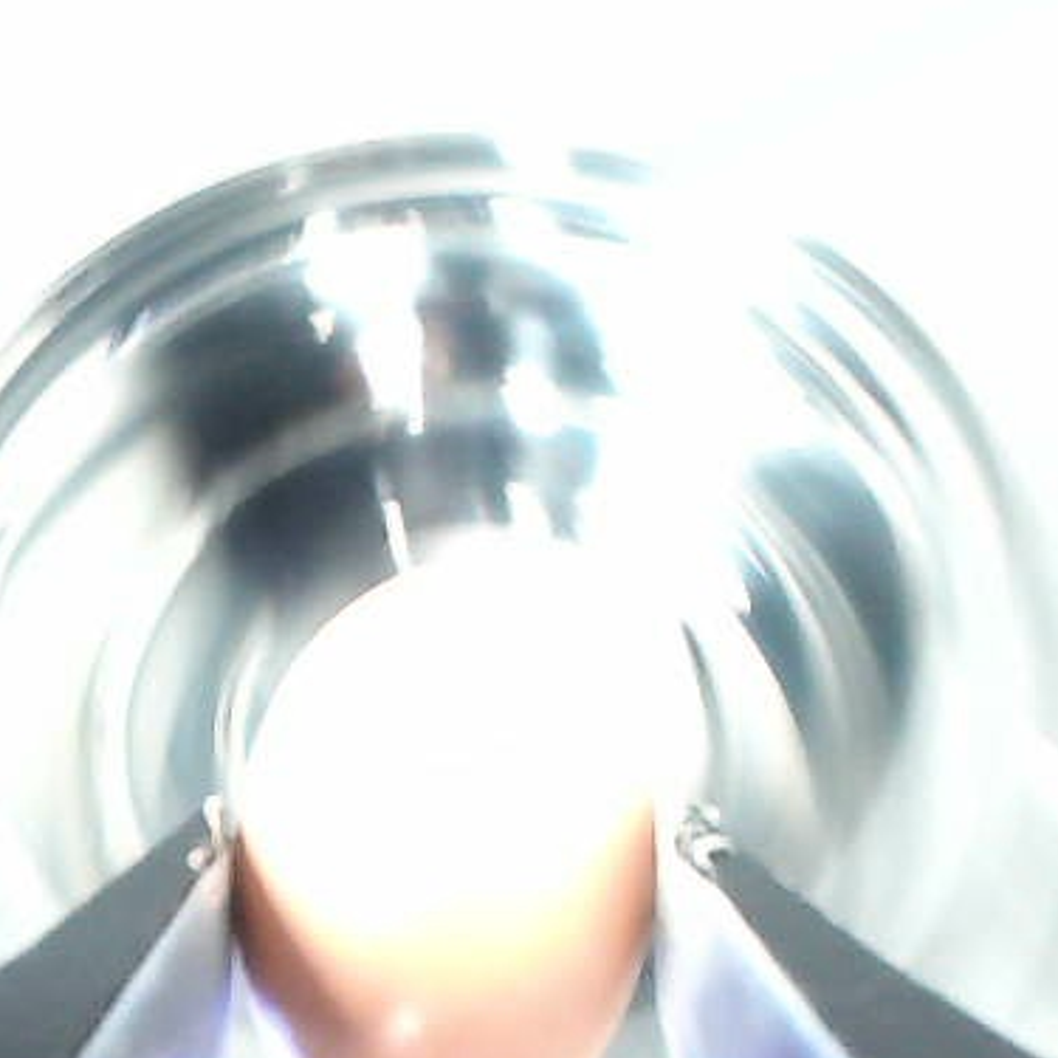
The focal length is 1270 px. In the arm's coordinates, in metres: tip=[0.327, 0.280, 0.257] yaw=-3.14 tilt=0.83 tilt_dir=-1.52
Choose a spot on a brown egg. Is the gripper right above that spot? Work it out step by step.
Brown egg: at (441, 805)
Spot straight below the gripper: (459, 897)
Offset right in the picture ≈ -0.001 m
Offset up in the picture ≈ 0.006 m
Picture right, in the arm's axes = (cos(yaw), sin(yaw)) = (cos(-3.14), sin(-3.14)) = (-1.000, -0.002)
Picture up, in the arm's axes = (-sin(yaw), cos(yaw)) = (0.002, -1.000)
Move = offset right × picture right + offset up × picture up = -0.001 × (-1.000, -0.002) + 0.006 × (0.002, -1.000) = (0.001, -0.006) m
Goal = tip + move = (0.327, 0.280) + (0.001, -0.006) = (0.328, 0.274) m
Length of the move = √(0.001² + (-0.006)²) = 0.006 m
Lined up (within 0.02 m)? 0.006 < 0.02, so yes
